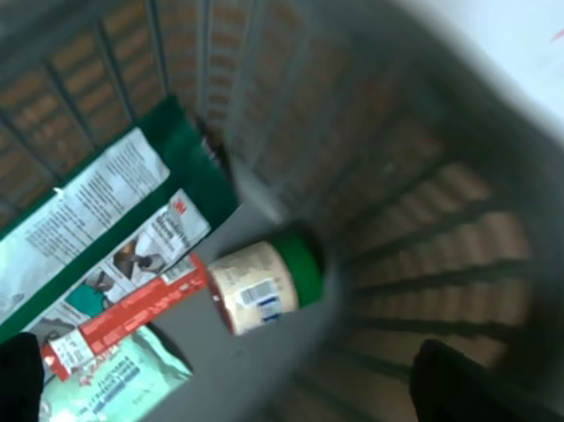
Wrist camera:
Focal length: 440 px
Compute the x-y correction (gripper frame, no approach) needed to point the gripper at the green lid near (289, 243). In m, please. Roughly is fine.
Right 0.05 m; down 0.12 m

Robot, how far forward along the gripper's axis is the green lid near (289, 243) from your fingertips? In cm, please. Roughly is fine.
25 cm

